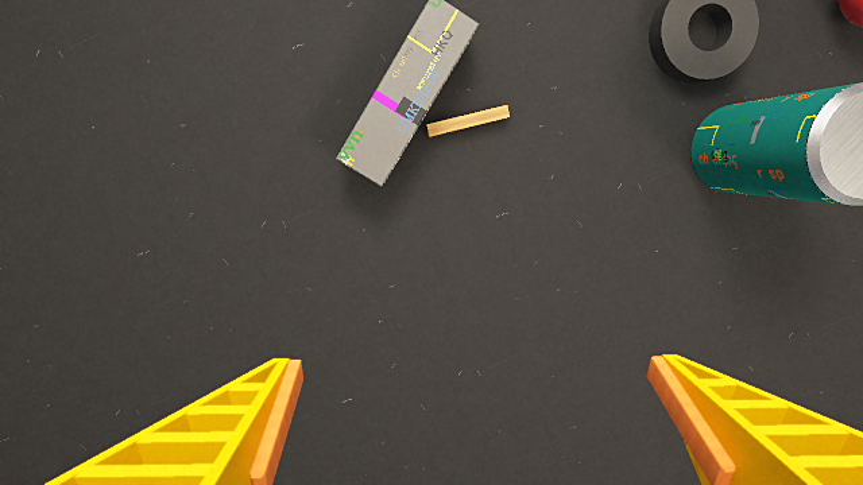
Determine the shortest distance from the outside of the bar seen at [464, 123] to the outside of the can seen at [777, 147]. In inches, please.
5.6
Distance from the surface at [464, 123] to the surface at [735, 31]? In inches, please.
7.9
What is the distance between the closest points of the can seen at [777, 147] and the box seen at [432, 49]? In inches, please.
7.2
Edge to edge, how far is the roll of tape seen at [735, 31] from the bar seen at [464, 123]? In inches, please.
4.5
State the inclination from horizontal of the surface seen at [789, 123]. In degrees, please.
90
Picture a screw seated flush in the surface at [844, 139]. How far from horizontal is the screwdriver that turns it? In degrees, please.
90
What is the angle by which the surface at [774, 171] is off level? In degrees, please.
90
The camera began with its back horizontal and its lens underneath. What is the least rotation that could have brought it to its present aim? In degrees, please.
10
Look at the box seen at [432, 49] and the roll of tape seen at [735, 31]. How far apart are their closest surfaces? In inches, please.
5.2
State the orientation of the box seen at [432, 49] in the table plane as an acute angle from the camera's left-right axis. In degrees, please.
58
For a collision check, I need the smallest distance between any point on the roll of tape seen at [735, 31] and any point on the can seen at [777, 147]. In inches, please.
0.9
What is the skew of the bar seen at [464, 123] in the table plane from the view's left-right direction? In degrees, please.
14
